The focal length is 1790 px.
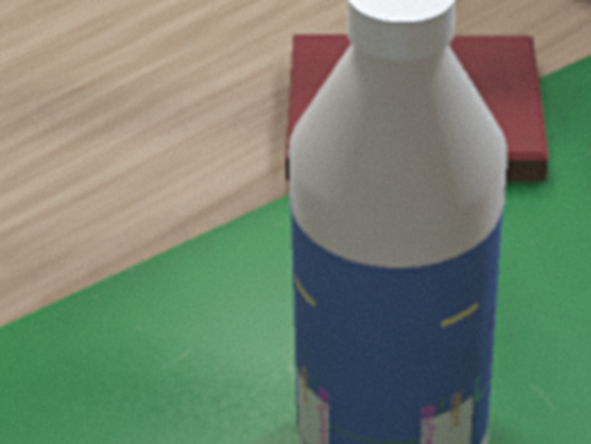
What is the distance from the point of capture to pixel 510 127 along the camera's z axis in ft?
2.325

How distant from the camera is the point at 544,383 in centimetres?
62.4

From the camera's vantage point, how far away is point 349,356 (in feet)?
1.768

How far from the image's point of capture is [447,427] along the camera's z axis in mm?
560

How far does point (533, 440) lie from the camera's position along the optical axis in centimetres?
60.4

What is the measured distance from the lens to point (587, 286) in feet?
2.165
